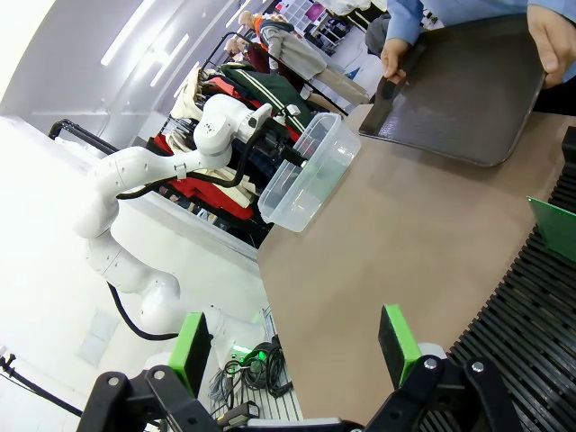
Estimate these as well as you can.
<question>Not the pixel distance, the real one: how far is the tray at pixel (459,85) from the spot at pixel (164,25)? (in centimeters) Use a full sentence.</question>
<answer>In the real scene, the tray at pixel (459,85) and the spot at pixel (164,25) are separated by 425.1 cm, point to point.</answer>
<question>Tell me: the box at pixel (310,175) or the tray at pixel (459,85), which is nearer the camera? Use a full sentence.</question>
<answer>Weighing the box at pixel (310,175) against the tray at pixel (459,85) for camera distance, the nearer is the tray.</answer>
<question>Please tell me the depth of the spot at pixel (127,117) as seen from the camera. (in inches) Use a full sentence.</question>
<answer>Seen from the camera, the spot at pixel (127,117) lies at a depth of 181.6 in.</answer>
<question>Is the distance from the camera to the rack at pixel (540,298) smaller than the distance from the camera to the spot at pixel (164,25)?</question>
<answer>Yes</answer>
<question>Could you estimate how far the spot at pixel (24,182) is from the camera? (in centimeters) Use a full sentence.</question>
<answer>The spot at pixel (24,182) has a depth from the camera of 159.2 cm.</answer>
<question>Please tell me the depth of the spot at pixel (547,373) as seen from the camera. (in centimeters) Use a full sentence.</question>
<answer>The range from the camera to the spot at pixel (547,373) is 19.5 cm.</answer>
